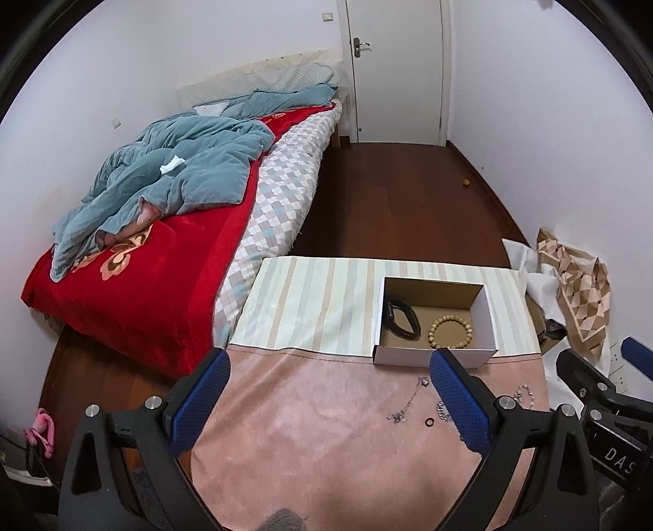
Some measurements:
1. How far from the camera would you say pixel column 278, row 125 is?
1104 mm
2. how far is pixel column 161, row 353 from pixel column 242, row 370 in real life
273 mm
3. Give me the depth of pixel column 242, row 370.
364 mm
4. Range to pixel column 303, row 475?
256 mm
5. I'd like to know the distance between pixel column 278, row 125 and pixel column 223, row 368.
1314 mm
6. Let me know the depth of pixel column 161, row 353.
467 mm
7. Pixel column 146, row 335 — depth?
436 mm
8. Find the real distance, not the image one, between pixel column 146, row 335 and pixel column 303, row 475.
431 mm
